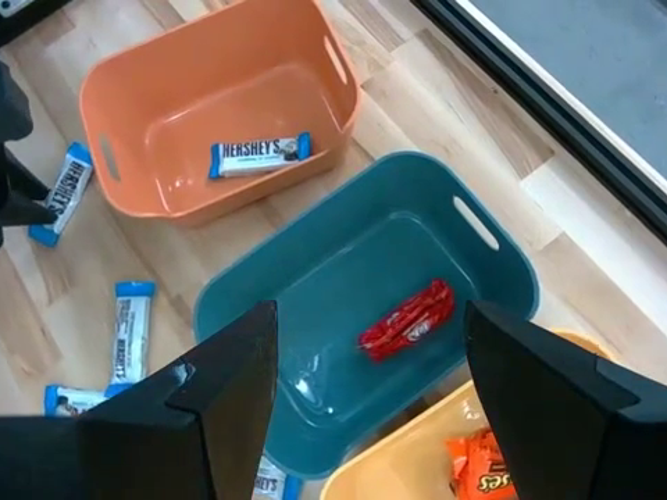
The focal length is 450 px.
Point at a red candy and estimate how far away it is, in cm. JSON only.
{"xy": [421, 313], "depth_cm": 34.3}
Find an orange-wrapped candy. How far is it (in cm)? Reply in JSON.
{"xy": [480, 474], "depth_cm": 30.3}
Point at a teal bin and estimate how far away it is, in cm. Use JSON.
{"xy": [388, 236], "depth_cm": 37.6}
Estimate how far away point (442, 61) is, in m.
0.42
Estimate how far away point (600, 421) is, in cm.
6.2
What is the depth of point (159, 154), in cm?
41.6
